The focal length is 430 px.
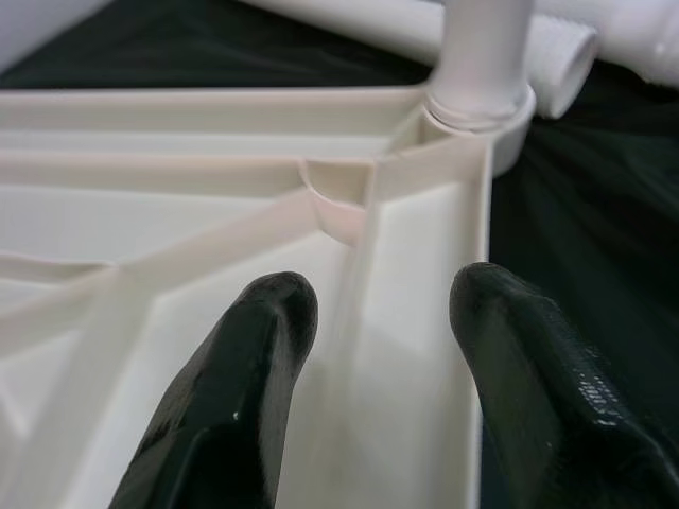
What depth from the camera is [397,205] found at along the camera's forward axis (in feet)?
0.658

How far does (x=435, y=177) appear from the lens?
20.5 centimetres

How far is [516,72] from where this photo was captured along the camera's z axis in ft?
0.645

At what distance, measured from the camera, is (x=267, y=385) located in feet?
0.205

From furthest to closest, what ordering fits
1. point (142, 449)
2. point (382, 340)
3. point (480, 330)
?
point (382, 340), point (480, 330), point (142, 449)

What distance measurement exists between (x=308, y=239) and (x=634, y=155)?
181 millimetres

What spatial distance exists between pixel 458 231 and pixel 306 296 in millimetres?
113

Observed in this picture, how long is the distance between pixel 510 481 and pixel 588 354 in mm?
25

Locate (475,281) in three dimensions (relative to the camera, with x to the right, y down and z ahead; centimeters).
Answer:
(2.8, 0.6, 9.0)

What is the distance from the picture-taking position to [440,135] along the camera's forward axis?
212 millimetres

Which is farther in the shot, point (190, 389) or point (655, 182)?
point (655, 182)

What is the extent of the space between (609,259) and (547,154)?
7.0cm

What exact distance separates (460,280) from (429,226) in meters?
0.096

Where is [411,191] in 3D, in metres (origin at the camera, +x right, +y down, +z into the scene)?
(0.032, -0.029, 0.203)

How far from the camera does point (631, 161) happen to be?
0.227m

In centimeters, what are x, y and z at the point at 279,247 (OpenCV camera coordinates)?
(-2.8, -0.2, 19.4)

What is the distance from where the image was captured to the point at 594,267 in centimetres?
20.1

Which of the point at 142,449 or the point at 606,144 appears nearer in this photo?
the point at 142,449

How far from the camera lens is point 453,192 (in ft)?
0.668

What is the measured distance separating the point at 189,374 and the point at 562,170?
0.228 metres

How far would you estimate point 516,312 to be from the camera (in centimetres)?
7.3

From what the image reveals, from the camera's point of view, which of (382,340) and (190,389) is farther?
(382,340)

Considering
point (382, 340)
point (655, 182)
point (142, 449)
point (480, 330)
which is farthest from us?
point (655, 182)
